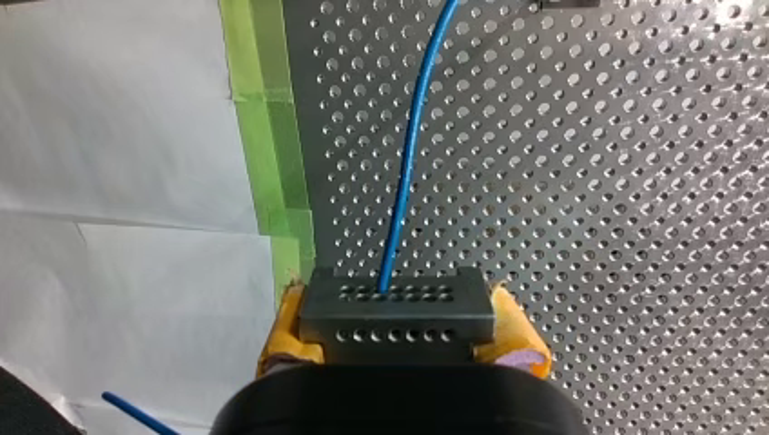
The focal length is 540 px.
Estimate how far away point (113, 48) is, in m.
0.447
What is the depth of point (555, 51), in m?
0.393
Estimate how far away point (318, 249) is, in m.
0.487
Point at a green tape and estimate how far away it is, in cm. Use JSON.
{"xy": [272, 136], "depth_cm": 45.2}
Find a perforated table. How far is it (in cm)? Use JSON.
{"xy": [635, 182], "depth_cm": 42.1}
